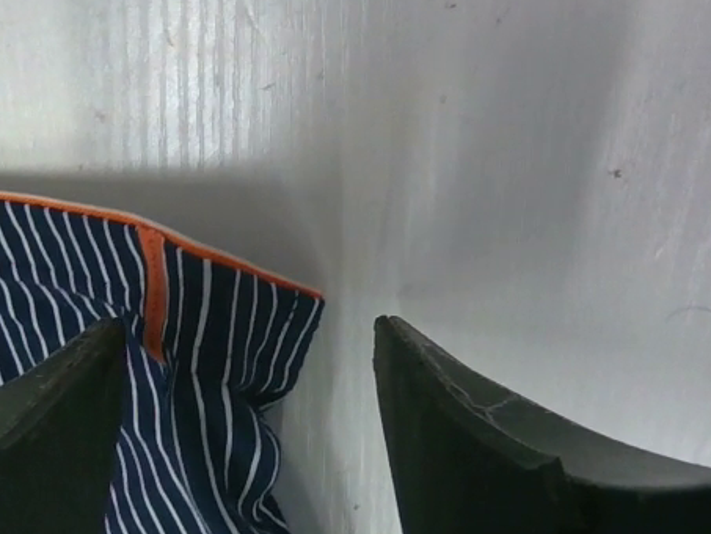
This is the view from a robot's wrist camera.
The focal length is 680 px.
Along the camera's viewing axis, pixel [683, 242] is 14.5cm out.
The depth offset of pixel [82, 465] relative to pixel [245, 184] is -4.6cm.
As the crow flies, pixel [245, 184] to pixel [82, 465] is 7.2cm.
